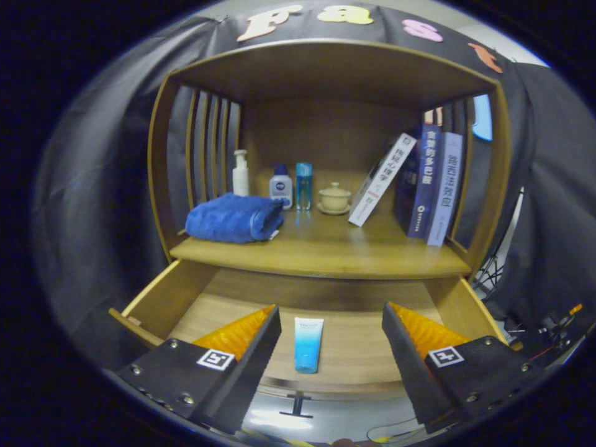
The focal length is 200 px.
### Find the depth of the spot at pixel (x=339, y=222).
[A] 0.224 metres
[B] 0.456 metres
[B] 0.456 metres

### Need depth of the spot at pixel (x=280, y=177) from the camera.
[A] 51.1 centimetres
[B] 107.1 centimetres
[A] 51.1 centimetres

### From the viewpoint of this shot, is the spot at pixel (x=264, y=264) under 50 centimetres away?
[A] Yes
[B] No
[A] Yes

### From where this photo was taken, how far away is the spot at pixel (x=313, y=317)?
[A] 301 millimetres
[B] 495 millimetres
[A] 301 millimetres

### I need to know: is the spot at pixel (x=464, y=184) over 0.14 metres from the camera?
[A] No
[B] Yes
[B] Yes

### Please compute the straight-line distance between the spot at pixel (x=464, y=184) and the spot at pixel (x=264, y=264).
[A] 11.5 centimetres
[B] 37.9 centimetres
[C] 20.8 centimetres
[B] 37.9 centimetres

